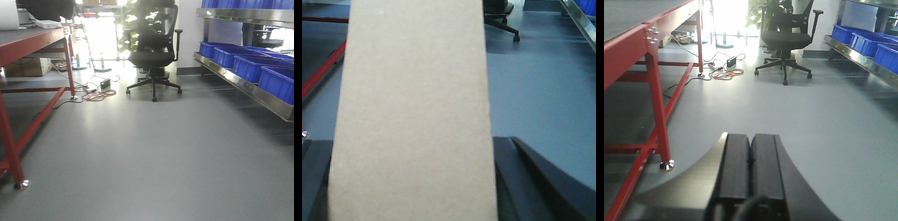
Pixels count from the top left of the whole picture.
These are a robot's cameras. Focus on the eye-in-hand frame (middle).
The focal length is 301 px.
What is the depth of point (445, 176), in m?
0.081
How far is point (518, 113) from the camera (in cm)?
172.7
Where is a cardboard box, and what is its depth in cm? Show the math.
Position in the image: (412, 92)
Endpoints: (341, 85), (487, 85)
Size in the image = 487 - 341 = 146 px
Actual size: about 4.3 cm
Depth = focal length * actual size / size in the image = 301 * 4.3 / 146 = 8.9 cm
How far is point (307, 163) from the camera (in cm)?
8.8
